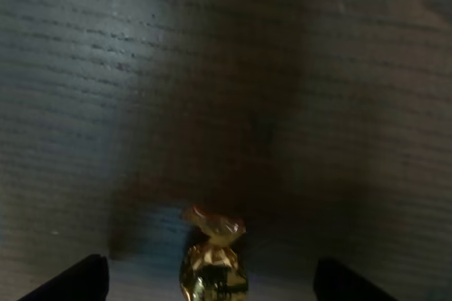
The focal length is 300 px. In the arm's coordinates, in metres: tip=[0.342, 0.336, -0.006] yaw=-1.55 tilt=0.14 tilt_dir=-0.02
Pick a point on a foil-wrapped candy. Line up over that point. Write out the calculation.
Foil-wrapped candy: pixel (212, 271)
Where the gripper would land: (216, 257)
Offset right in the picture ≈ -0.001 m
Offset up in the picture ≈ 0.000 m
Picture right, in the arm's axes = (cos(yaw), sin(yaw)) = (cos(-1.55), sin(-1.55)) = (0.021, -1.000)
Picture up, in the arm's axes = (-sin(yaw), cos(yaw)) = (1.000, 0.021)
Move = offset right × picture right + offset up × picture up = -0.001 × (0.021, -1.000) + 0.000 × (1.000, 0.021) = (0.000, 0.001) m
Target = tip + move = (0.342, 0.336) + (0.000, 0.001) = (0.342, 0.337) m
Length of the move = √(0.000² + 0.001²) = 0.001 m
Already lined up (within 0.02 m)? 0.001 < 0.02, so yes
